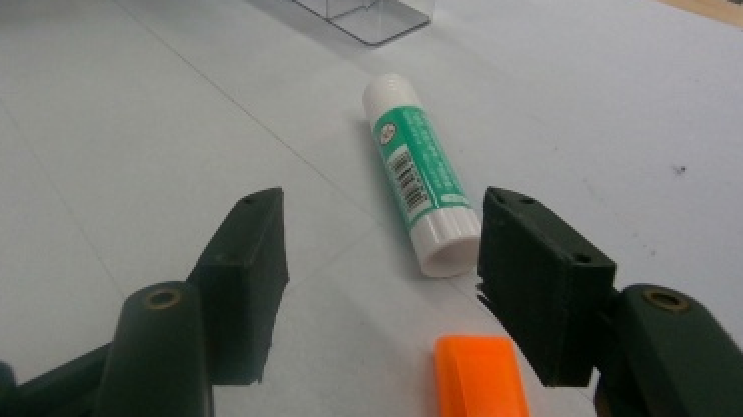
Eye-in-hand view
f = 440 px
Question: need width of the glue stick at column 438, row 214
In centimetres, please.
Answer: 2.4cm

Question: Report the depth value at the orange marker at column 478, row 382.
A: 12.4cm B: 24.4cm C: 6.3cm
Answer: A

